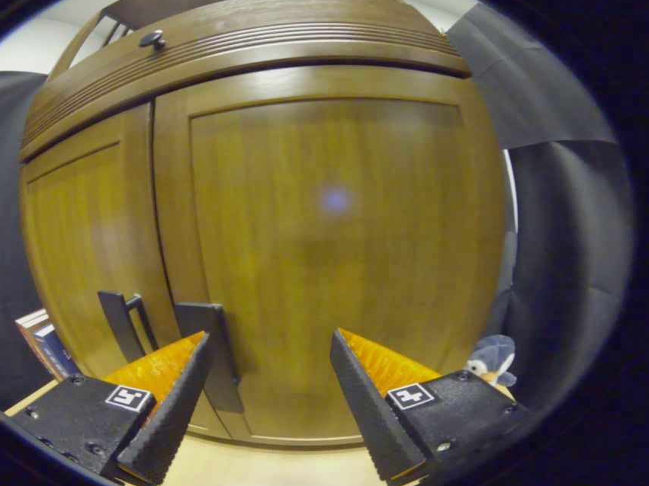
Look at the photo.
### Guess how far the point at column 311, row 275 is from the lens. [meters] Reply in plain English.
About 0.173 meters.

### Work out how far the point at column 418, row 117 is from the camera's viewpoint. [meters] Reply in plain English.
Its depth is about 0.149 meters.

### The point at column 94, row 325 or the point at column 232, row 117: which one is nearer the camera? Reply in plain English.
It's the point at column 232, row 117.

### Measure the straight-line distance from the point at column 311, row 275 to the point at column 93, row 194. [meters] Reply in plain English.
Just about 0.218 meters.

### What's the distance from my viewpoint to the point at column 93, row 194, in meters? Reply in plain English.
I'd estimate 0.145 meters.

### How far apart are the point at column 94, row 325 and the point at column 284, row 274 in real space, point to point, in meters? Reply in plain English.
About 0.256 meters, straight-line.

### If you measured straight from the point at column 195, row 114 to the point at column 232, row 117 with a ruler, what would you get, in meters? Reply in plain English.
It's about 0.031 meters.

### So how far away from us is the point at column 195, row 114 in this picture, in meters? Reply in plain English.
Approximately 0.141 meters.

